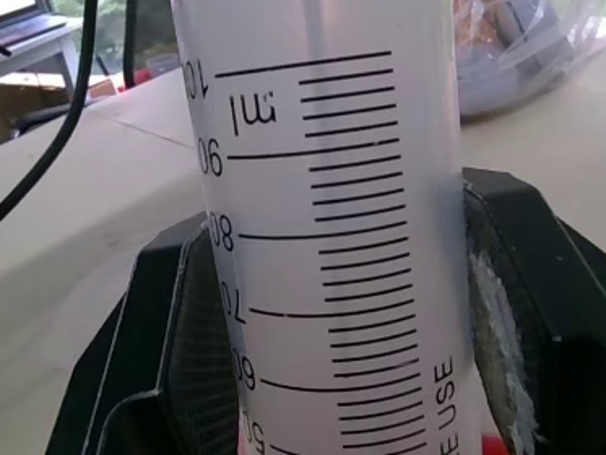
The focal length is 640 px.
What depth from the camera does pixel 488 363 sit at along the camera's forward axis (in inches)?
3.29

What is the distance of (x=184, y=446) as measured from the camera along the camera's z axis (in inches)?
2.50

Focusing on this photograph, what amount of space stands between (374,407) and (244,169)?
0.04m

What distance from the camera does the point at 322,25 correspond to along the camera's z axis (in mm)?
70

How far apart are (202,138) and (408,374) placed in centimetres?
4.0

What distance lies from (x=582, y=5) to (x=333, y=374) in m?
0.51

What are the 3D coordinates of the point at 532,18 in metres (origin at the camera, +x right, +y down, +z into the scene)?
(0.172, -0.157, 0.483)

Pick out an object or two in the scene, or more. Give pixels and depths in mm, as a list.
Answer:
- syringe [320,216]: 75 mm

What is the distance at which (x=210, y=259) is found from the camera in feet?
0.28

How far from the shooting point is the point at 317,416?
0.08 m

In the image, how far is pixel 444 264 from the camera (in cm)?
8.1

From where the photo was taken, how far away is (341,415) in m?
0.08

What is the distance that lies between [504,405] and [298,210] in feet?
0.11

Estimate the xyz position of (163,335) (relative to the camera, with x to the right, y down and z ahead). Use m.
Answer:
(-0.015, 0.011, 0.068)

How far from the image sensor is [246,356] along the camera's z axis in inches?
3.33

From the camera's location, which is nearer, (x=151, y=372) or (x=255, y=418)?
(x=151, y=372)
